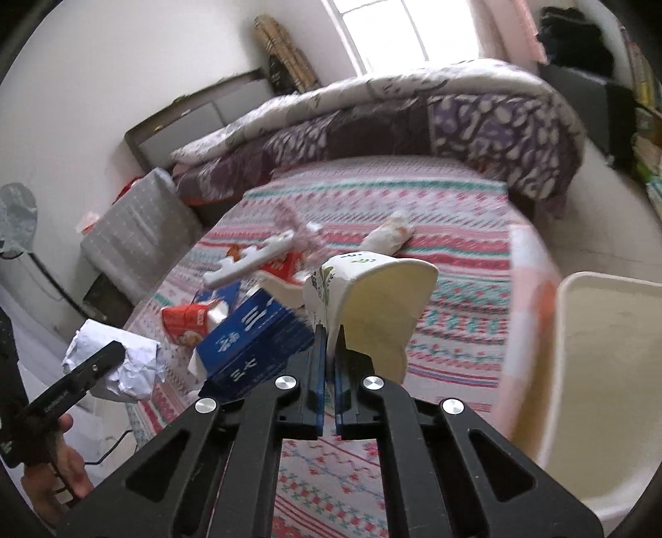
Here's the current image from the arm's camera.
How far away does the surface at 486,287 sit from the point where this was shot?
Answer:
About 7.9 inches.
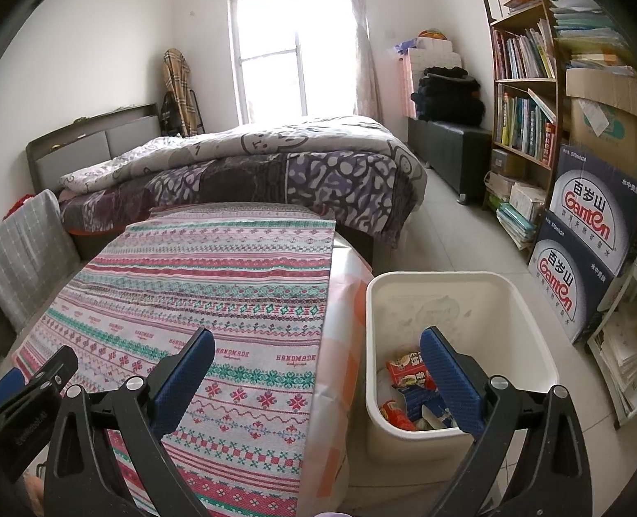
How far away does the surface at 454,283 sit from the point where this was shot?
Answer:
About 12.8 inches.
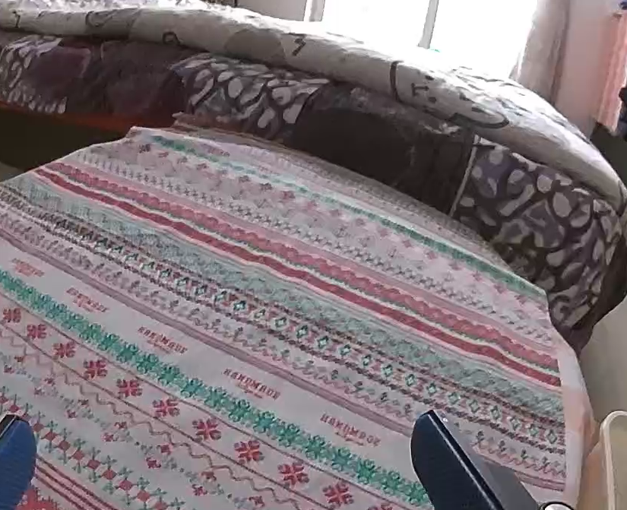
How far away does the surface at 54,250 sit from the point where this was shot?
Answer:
About 14.2 inches.
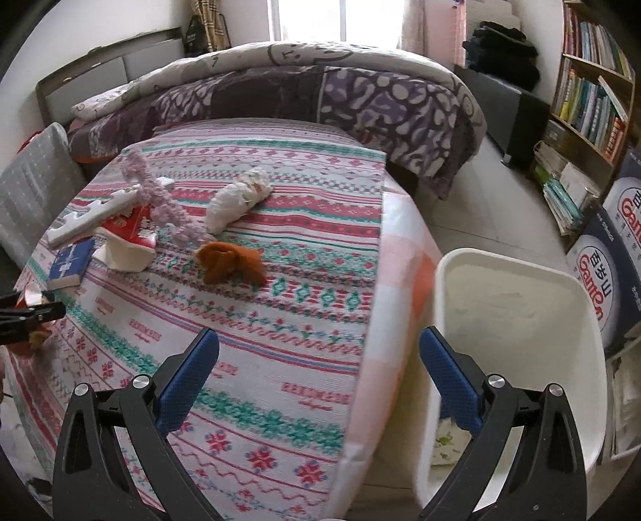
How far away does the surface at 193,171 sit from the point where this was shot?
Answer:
About 11.6 inches.
